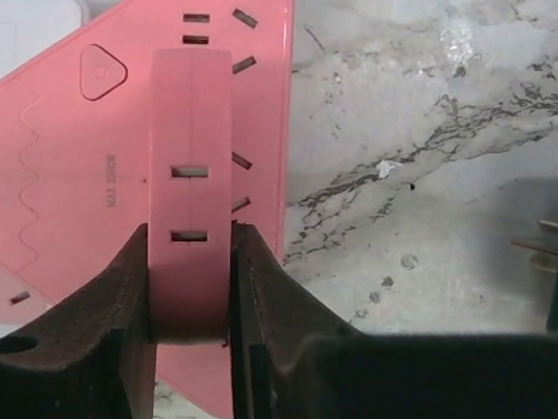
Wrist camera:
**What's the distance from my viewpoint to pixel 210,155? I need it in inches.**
4.2 inches.

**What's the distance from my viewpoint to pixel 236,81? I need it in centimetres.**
15.8 centimetres.

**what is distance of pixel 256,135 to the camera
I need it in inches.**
6.3 inches.

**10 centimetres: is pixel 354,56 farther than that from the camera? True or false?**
True.

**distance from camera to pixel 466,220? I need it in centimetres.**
22.1 centimetres.

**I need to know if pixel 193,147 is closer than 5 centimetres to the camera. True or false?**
False.

